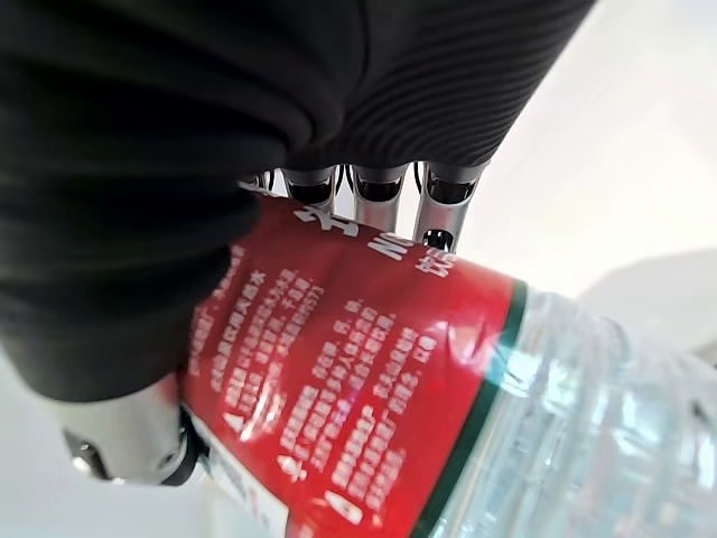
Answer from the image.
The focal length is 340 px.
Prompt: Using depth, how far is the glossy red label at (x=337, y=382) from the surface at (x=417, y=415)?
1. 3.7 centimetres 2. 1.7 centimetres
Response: 2.

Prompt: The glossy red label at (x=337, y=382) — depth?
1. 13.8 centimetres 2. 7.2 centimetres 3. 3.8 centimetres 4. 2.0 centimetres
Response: 2.

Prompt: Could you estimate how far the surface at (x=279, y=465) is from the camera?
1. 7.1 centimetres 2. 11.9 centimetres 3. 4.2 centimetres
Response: 1.

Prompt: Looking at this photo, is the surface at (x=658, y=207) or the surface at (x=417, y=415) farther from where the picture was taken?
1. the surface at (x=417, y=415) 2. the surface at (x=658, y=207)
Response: 2.

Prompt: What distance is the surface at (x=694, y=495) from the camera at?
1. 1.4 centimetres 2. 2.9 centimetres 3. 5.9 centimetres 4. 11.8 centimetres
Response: 3.

